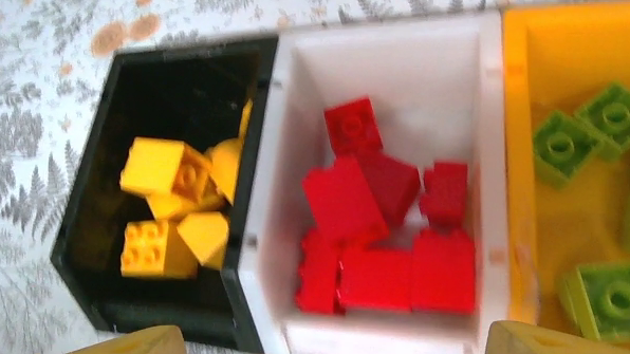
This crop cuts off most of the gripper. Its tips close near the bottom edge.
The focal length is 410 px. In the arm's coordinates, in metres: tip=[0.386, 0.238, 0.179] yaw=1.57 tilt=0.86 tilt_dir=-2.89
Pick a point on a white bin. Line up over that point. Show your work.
White bin: at (381, 347)
Going straight down, the gripper lands at: (403, 347)
Error right in the picture: about -0.012 m
Error up in the picture: about 0.000 m
Picture right, in the arm's axes = (cos(yaw), sin(yaw)) = (cos(1.57), sin(1.57)) = (0.001, 1.000)
Picture up, in the arm's axes = (-sin(yaw), cos(yaw)) = (-1.000, 0.001)
Move = error right * picture right + error up * picture up = -0.012 * (0.001, 1.000) + 0.000 * (-1.000, 0.001) = (0.000, -0.012) m
Goal = tip + move = (0.386, 0.238) + (0.000, -0.012) = (0.386, 0.226) m
Distance to move = sqrt(0.000^2 + (-0.012)^2) = 0.012 m
Lined up before the move (within 0.02 m)? 0.012 < 0.02, so yes
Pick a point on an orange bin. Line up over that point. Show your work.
Orange bin: at (560, 70)
Going straight down, the gripper lands at: (403, 347)
Error right in the picture: about 0.096 m
Error up in the picture: about 0.136 m
Picture right, in the arm's axes = (cos(yaw), sin(yaw)) = (cos(1.57), sin(1.57)) = (0.001, 1.000)
Picture up, in the arm's axes = (-sin(yaw), cos(yaw)) = (-1.000, 0.001)
Move = error right * picture right + error up * picture up = 0.096 * (0.001, 1.000) + 0.136 * (-1.000, 0.001) = (-0.136, 0.096) m
Goal = tip + move = (0.386, 0.238) + (-0.136, 0.096) = (0.250, 0.334) m
Distance to move = sqrt((-0.136)^2 + 0.096^2) = 0.166 m
Lined up before the move (within 0.02 m)? 0.166 >= 0.02, so no
